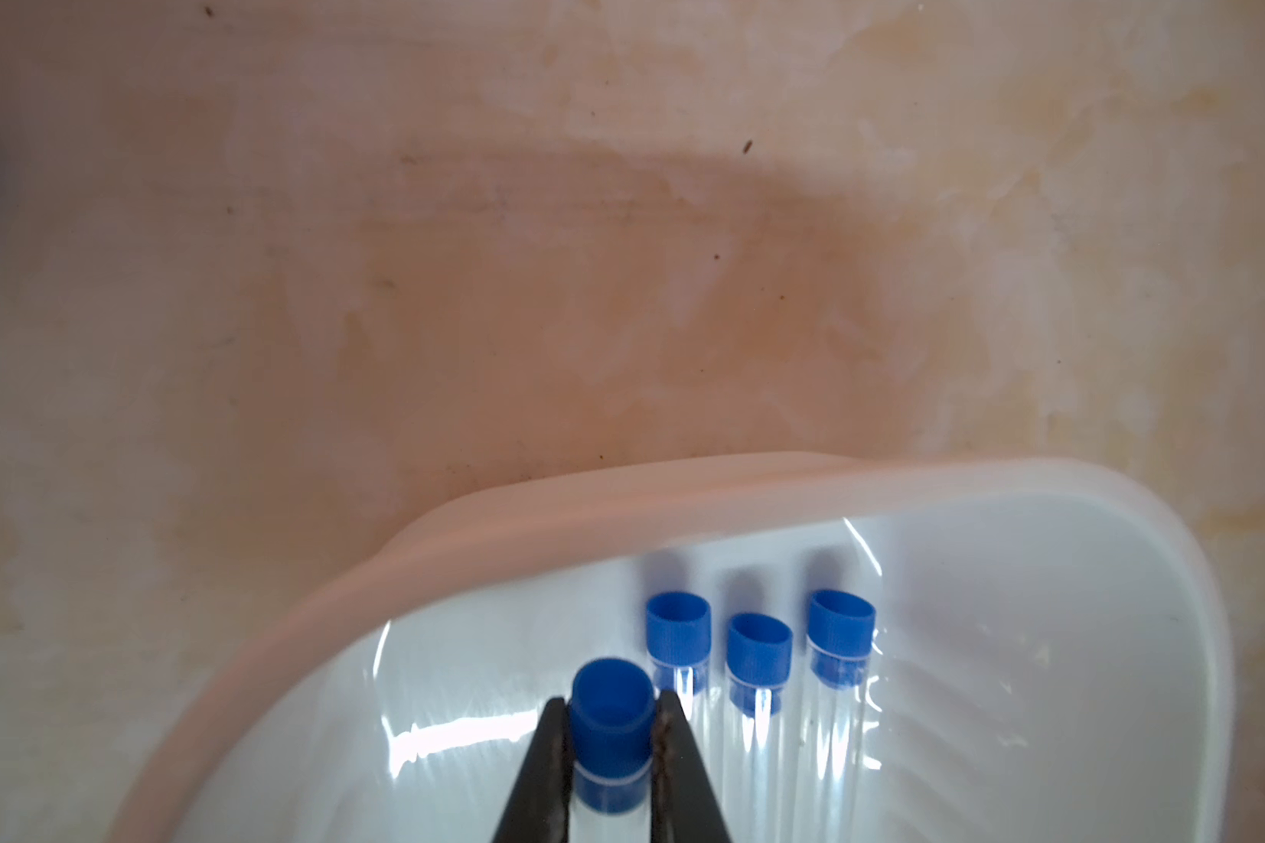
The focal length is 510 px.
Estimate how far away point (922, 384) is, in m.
0.14
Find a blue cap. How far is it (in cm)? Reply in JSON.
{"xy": [680, 629], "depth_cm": 11.9}
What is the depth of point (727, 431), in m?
0.13
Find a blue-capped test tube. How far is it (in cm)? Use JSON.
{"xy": [839, 613], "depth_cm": 13.1}
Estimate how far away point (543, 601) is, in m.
0.12
